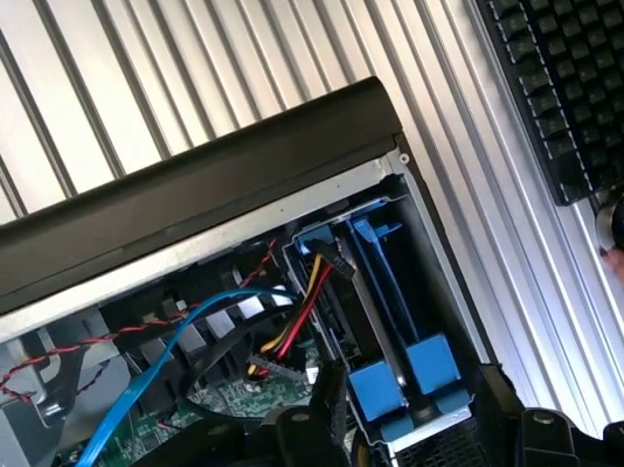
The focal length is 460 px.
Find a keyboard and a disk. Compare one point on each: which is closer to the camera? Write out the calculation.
Keyboard: at (550, 33), depth ≈ 37.0 cm
Disk: at (393, 382), depth ≈ 23.4 cm
Compare the depths: 23.4 < 37.0
Closer to the camera: disk
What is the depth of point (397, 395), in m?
0.234
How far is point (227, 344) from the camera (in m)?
0.247
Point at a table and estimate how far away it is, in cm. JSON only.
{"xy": [177, 33], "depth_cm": 37.1}
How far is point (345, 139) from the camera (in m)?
0.213
